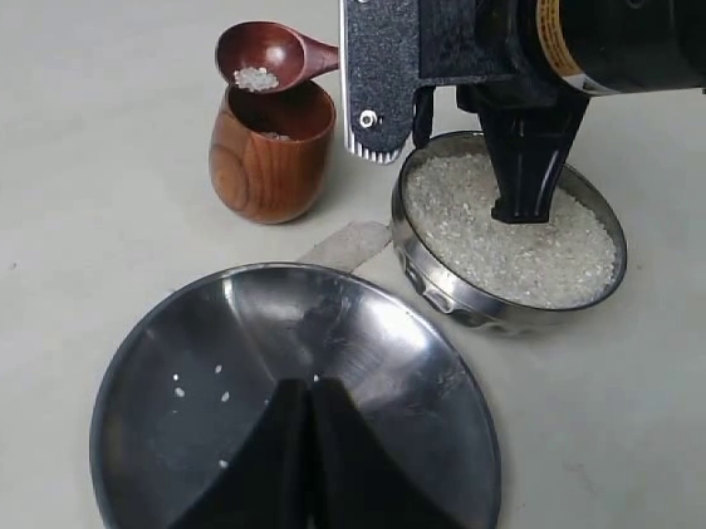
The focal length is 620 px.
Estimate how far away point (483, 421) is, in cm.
32.8
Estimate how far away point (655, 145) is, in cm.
55.3
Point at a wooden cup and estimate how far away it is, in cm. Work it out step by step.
Pixel: (266, 176)
Edges: (210, 152), (328, 152)
Size in the image = 328 - 210 = 118 px
Actual size ≈ 7.0 cm
Distance from the camera = focal length * actual size / size in the image = 620 * 7.0 / 118 = 36.8 cm
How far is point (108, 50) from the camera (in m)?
0.475
